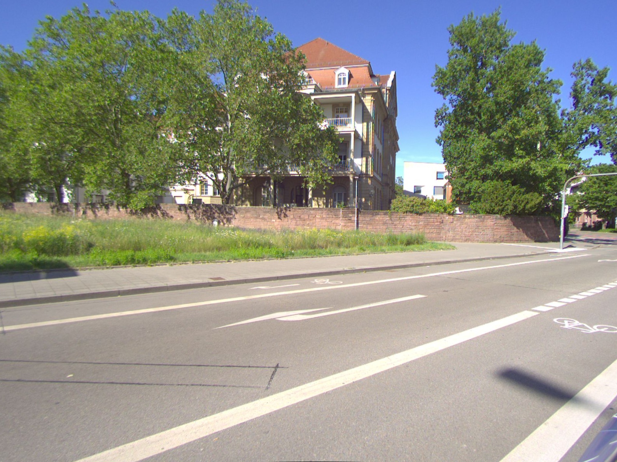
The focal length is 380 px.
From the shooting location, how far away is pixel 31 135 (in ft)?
101

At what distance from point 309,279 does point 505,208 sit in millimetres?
26942

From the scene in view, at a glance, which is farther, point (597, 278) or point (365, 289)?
point (597, 278)

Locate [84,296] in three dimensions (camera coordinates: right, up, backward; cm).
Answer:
(-443, -125, -772)

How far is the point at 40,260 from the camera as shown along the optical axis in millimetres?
9951

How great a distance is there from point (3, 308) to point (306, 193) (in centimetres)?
4503

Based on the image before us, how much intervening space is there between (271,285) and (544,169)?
2828 cm

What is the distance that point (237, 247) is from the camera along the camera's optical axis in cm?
1501

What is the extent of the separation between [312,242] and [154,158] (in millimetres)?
16194

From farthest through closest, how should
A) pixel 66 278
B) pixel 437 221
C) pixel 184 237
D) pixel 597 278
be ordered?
pixel 437 221, pixel 184 237, pixel 597 278, pixel 66 278

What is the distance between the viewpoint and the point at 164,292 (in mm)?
8347

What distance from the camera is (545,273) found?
1254 cm

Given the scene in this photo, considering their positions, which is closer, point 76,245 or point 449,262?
point 76,245

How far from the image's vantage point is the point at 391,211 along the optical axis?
29770mm

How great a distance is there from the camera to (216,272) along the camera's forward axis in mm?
10572

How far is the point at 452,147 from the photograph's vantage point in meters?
39.9

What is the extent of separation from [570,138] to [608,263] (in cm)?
2233

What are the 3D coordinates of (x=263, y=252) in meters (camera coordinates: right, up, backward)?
(-1.65, -0.77, -14.06)

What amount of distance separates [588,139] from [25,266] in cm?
3807

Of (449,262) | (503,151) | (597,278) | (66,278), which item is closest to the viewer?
(66,278)

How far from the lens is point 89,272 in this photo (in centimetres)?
993

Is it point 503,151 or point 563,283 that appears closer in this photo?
point 563,283

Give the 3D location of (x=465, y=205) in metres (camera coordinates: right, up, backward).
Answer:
(27.35, 4.39, -66.03)
